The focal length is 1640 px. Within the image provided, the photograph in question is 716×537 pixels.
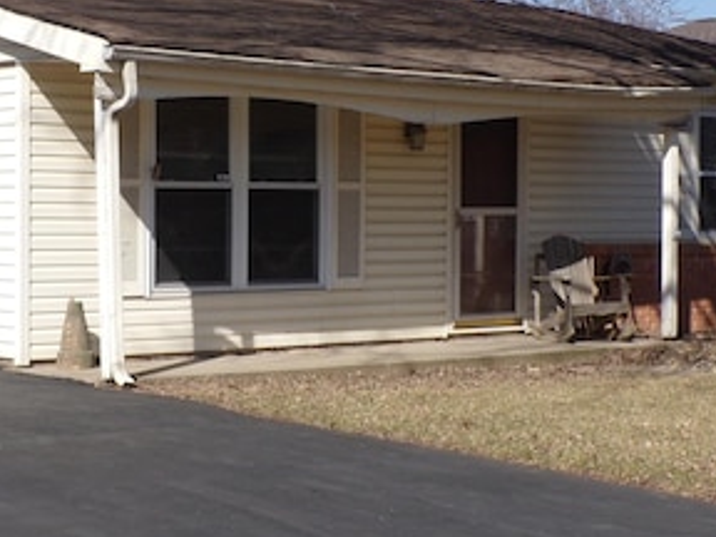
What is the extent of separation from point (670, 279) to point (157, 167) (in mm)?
6192

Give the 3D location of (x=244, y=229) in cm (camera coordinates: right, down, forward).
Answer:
(-102, -35, 1477)

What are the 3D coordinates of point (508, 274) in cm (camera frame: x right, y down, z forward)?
(159, 6, 1761)

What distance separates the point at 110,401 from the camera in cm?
1160

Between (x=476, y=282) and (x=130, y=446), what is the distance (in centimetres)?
792

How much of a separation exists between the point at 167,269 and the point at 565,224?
5479mm

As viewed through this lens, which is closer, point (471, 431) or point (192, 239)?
point (471, 431)

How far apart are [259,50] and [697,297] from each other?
8041mm

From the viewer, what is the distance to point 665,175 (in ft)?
56.2

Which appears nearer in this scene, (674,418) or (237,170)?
(674,418)

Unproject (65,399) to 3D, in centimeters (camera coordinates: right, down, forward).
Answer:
(-208, 93, 1161)

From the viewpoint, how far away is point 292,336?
49.9 feet

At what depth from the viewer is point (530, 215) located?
1770cm

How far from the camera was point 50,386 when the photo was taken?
12.3 m

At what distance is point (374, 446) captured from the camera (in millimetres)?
10291

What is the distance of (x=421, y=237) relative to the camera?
54.1 feet

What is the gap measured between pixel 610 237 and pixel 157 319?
6370 mm

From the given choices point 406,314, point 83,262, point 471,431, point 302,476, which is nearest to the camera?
point 302,476

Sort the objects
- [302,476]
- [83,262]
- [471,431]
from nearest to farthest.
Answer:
[302,476] → [471,431] → [83,262]

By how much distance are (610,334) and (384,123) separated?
3613 mm

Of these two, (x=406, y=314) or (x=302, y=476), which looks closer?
(x=302, y=476)

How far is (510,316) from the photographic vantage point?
17.6m

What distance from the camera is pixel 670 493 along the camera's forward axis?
9.21 metres
